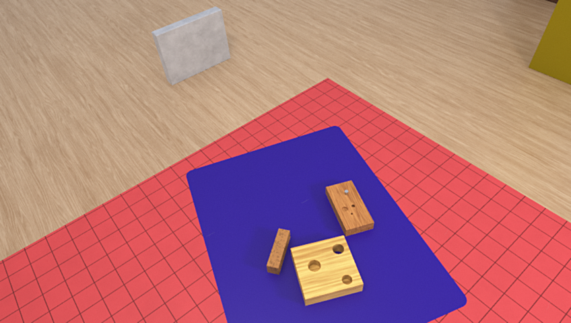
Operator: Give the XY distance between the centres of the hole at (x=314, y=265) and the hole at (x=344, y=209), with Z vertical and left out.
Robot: 14.6 centimetres
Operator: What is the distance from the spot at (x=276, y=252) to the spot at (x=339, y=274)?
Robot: 12.4 centimetres
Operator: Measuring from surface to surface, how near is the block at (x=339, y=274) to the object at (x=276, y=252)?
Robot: 1.2 centimetres
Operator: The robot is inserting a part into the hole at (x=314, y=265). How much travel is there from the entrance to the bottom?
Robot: 1.8 centimetres
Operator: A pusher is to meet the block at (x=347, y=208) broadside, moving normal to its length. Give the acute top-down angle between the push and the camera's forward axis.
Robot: 74°
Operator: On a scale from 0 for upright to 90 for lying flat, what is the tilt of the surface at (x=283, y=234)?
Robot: 89°
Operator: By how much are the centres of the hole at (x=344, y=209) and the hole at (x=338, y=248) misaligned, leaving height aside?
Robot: 9.8 centimetres
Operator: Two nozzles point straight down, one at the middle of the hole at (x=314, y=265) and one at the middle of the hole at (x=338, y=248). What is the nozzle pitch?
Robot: 5.7 centimetres
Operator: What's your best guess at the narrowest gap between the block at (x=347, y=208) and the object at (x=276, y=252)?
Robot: 10.6 centimetres
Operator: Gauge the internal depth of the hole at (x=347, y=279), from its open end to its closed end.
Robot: 1.7 centimetres
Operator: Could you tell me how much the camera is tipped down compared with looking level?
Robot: 46°
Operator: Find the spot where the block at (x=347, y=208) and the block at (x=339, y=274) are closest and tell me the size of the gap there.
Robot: 1.6 centimetres
